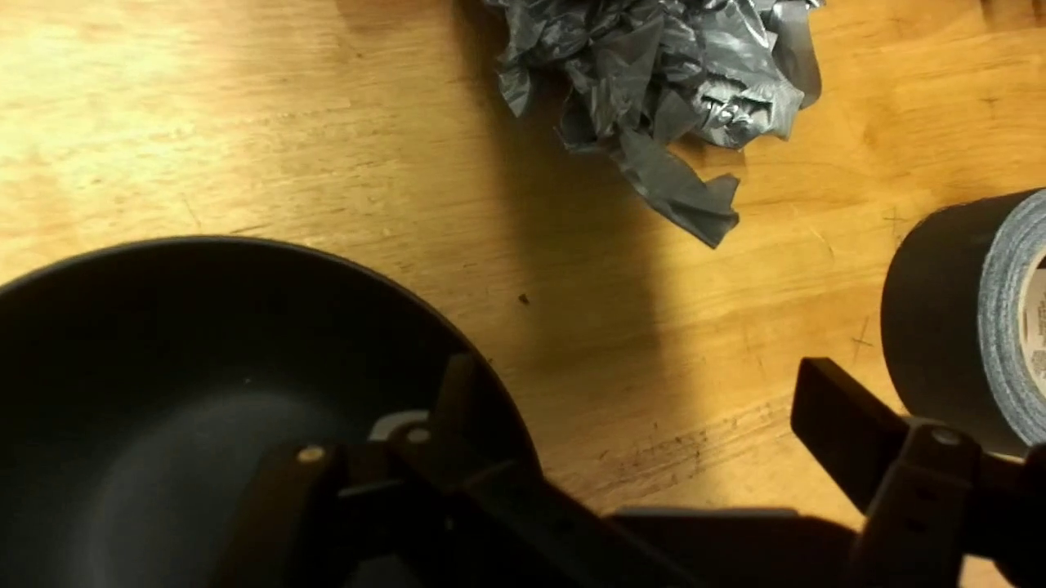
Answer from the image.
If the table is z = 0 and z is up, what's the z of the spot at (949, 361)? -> 3.4 centimeters
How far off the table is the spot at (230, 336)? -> 2.5 centimeters
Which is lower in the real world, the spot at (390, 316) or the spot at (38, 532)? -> the spot at (38, 532)
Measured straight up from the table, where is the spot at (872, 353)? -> 0.0 centimeters
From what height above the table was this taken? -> 22.6 centimeters
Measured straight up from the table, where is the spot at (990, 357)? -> 4.8 centimeters
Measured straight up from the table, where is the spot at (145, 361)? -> 2.4 centimeters
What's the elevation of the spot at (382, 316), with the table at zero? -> 4.9 centimeters
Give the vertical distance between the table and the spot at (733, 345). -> 0.0 centimeters
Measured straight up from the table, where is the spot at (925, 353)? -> 2.4 centimeters
